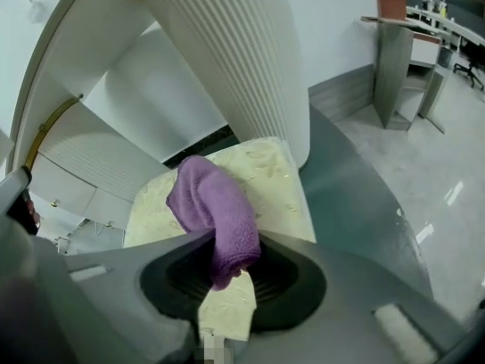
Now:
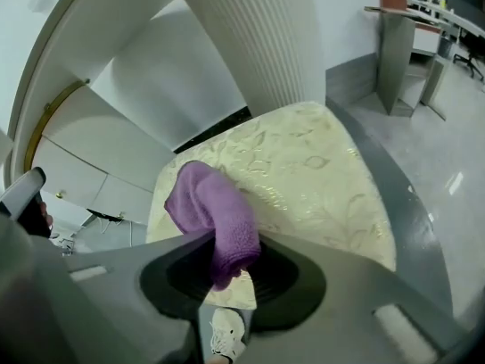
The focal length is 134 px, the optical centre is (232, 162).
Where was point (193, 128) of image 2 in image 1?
[182, 140]
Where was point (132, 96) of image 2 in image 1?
[125, 109]
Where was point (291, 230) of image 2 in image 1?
hidden
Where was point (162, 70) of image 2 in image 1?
[153, 84]
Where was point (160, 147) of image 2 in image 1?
[148, 160]
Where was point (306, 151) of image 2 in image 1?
hidden
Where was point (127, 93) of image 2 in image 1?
[121, 105]
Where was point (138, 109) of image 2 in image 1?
[131, 120]
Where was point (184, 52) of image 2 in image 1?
[173, 67]
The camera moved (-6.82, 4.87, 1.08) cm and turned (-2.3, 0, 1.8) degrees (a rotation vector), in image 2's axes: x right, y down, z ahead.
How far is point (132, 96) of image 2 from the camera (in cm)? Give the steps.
Same point in image 1: (125, 109)
Lens distortion: too large to triangulate
Depth: about 56.9 cm
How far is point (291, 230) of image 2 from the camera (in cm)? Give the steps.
Same point in image 1: hidden, so can't triangulate
Depth: about 10.8 cm
